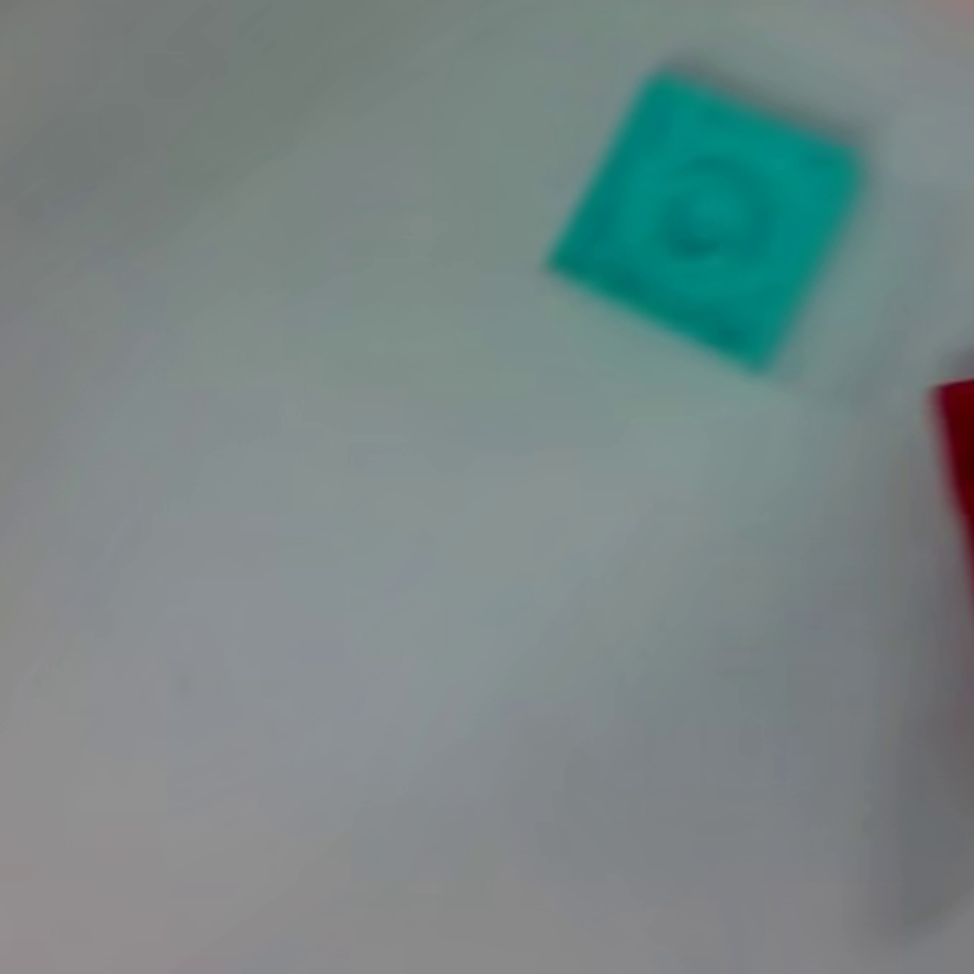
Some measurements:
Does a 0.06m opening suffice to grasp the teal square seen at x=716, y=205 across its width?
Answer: yes
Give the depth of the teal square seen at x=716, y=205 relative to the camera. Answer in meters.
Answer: 0.237
